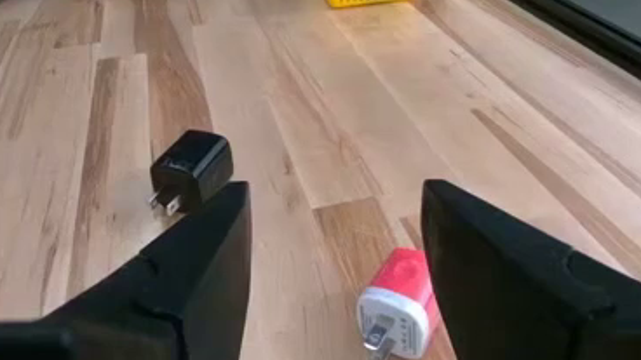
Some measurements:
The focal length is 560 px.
**If the black plug at x=190, y=171 is struck on the side facing away from the red-white plug at x=396, y=306, which way does it get knocked from the camera's view, left or right?**
right

**If only the right half of the picture were blacked out, would the black plug at x=190, y=171 be mostly blacked out too?**
no

